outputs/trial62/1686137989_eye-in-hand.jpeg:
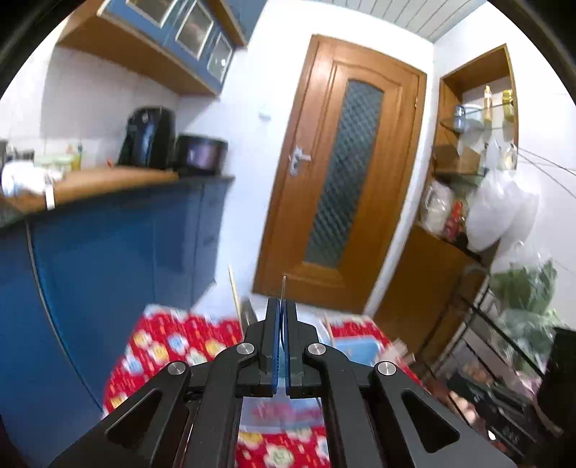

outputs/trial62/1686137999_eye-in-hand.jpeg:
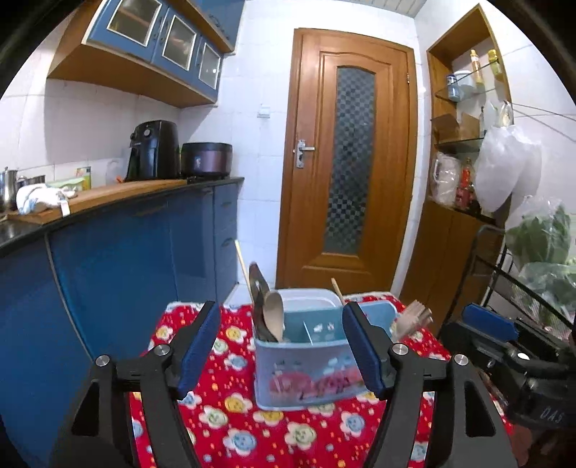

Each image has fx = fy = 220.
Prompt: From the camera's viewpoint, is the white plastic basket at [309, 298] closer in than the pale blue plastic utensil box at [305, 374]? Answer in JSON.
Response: {"estimate": false}

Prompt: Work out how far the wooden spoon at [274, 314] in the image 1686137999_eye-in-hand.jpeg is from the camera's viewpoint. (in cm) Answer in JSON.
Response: {"estimate_cm": 25.2}

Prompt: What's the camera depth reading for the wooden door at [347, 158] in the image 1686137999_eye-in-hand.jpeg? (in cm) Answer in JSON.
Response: {"estimate_cm": 129.5}

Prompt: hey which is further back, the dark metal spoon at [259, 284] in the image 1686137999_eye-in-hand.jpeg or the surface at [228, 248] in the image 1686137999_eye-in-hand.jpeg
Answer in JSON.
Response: {"estimate": "surface at [228, 248] in the image 1686137999_eye-in-hand.jpeg"}

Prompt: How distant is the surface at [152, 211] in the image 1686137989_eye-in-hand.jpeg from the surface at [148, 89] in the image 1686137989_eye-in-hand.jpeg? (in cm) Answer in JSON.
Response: {"estimate_cm": 87.4}

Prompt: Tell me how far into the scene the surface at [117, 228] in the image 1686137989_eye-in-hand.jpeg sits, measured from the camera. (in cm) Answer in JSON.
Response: {"estimate_cm": 47.7}

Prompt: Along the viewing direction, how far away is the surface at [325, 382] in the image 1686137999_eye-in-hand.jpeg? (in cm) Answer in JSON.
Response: {"estimate_cm": 23.8}

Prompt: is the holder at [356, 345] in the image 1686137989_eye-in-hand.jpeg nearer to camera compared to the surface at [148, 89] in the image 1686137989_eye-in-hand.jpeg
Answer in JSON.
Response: {"estimate": true}

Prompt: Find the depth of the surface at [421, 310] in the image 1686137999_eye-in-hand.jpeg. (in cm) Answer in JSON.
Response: {"estimate_cm": 24.8}

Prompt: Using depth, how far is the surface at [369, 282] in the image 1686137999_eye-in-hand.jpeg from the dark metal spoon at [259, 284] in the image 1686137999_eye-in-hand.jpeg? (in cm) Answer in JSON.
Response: {"estimate_cm": 146.0}

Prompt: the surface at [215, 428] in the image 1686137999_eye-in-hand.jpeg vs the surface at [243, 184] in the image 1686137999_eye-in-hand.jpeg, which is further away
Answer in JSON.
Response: {"estimate": "surface at [243, 184] in the image 1686137999_eye-in-hand.jpeg"}

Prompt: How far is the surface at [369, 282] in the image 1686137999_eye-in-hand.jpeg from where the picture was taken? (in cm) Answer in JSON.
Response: {"estimate_cm": 153.4}

